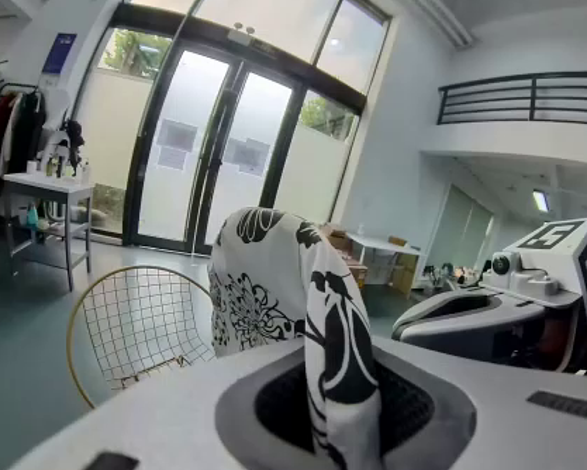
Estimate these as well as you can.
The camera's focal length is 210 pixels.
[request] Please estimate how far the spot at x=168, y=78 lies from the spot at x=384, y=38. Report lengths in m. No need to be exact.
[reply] 3.2 metres
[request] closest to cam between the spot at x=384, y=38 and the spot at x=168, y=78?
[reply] the spot at x=168, y=78
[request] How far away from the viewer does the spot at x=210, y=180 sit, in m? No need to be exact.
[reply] 2.5 metres
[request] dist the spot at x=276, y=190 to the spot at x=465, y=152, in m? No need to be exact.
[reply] 2.7 metres
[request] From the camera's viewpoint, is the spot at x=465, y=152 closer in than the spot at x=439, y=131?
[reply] yep
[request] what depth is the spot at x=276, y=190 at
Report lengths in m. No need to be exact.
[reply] 2.7 metres
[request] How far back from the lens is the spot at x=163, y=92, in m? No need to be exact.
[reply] 2.0 metres
